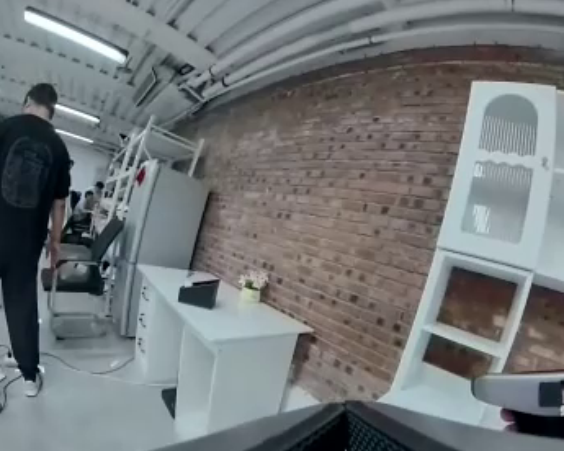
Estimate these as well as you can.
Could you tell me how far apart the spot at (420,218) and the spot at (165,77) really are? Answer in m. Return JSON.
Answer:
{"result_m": 3.301}
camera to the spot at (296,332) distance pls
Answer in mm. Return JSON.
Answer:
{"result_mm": 1142}
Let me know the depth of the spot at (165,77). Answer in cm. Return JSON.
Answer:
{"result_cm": 286.8}
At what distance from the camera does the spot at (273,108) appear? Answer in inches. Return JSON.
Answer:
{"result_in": 82.0}
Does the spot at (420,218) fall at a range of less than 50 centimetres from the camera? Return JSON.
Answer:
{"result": false}
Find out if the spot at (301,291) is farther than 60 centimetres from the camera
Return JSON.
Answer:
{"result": true}
